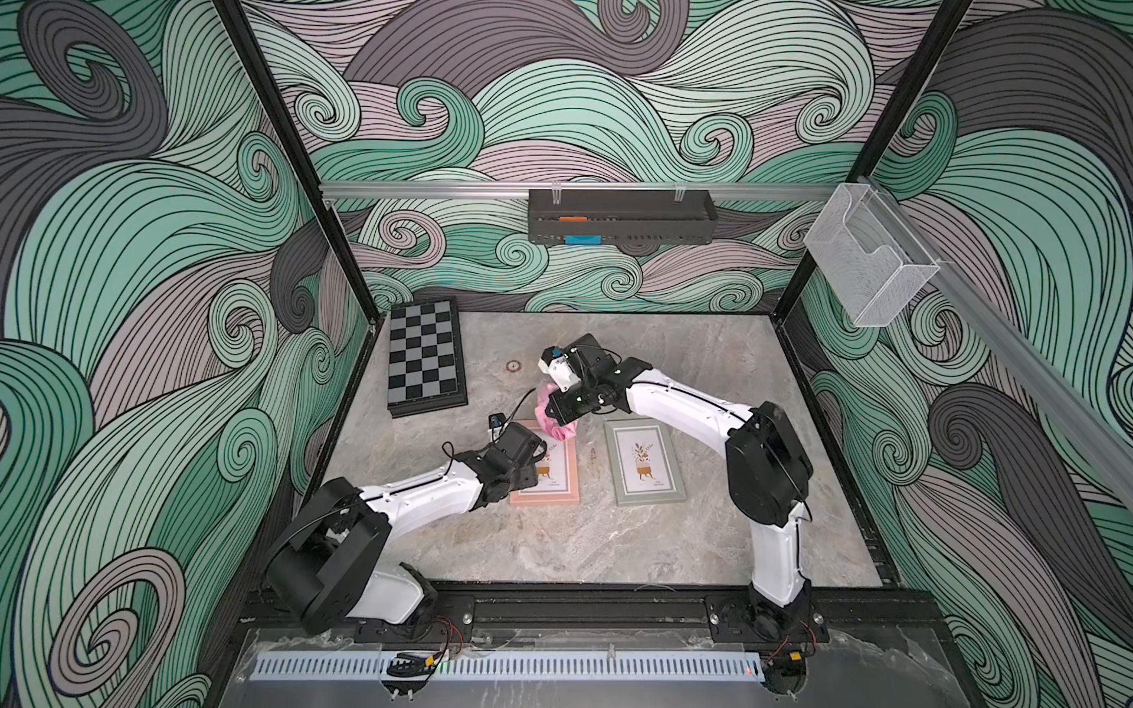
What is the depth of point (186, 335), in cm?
64.8
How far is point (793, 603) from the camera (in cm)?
63.3
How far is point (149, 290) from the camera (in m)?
0.59
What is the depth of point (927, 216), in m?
0.79
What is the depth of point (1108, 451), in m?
0.51
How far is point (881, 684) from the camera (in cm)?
69.4
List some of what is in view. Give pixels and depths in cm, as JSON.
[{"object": "white slotted cable duct", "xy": [361, 665], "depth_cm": 71.1}, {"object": "black white chessboard", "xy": [426, 367], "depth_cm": 106.7}]
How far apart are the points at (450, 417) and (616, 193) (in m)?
0.64
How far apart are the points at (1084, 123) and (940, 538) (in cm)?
66.4
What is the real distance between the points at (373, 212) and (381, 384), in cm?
42.1
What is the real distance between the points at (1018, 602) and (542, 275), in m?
1.08
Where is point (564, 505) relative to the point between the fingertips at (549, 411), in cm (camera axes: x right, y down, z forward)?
3.2, 19.0, -2.0
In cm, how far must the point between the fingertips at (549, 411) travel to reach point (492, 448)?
21.9
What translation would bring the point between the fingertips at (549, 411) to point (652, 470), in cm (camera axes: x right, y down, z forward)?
22.1, 12.9, 1.7
